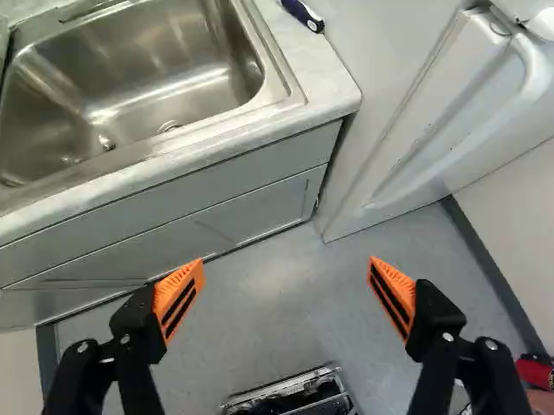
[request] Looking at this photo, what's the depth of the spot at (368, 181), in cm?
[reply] 44.9
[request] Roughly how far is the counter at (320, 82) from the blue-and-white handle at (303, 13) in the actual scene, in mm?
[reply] 157
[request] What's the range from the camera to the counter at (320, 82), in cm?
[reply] 37.6
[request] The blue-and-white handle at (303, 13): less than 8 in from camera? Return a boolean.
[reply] False
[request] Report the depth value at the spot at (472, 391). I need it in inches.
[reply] 3.6
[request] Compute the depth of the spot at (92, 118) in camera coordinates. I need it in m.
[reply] 0.626
